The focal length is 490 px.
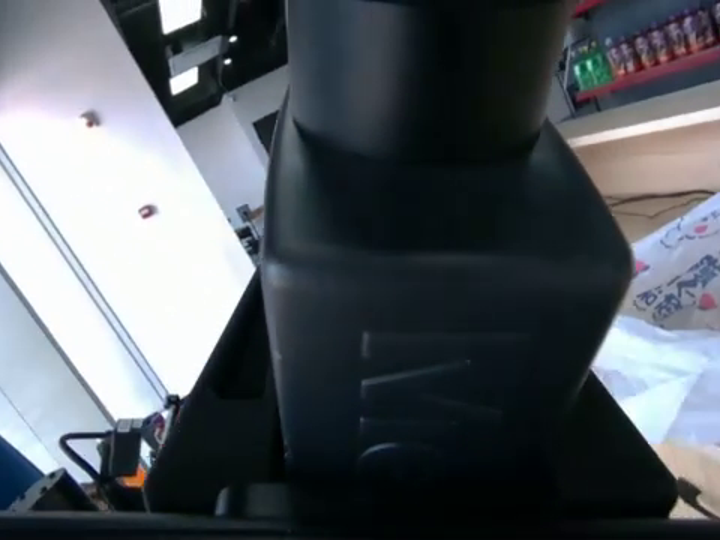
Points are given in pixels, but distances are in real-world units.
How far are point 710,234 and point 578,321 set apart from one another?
59.4cm

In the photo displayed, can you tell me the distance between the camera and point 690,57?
207.7 cm

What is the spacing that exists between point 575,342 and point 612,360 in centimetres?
44.0

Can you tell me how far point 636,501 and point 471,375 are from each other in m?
0.032

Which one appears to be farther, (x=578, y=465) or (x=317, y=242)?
(x=578, y=465)

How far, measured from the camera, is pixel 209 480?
0.068 metres

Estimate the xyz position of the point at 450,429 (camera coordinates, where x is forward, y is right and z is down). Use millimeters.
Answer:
(65, 12, 21)

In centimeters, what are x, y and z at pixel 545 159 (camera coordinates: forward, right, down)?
(6.1, 2.3, -1.4)

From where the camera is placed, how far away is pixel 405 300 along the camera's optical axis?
5.2cm

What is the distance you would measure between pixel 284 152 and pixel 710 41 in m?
2.609

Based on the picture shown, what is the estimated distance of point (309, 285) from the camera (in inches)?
1.98

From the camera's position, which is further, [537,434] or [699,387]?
[699,387]

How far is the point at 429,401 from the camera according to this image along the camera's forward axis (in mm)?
62

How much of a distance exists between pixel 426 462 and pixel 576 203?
0.040 m

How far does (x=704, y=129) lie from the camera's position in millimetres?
768

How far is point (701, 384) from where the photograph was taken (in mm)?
383

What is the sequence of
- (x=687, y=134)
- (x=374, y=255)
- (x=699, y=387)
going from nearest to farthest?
1. (x=374, y=255)
2. (x=699, y=387)
3. (x=687, y=134)

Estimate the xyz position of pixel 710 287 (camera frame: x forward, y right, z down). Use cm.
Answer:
(56.9, 39.7, 2.0)

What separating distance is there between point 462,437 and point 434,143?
3.8 centimetres

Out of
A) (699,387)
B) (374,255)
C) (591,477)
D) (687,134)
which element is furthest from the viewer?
(687,134)

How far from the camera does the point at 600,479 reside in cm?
7.0

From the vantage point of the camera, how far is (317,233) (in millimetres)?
51

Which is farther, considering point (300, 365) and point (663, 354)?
point (663, 354)
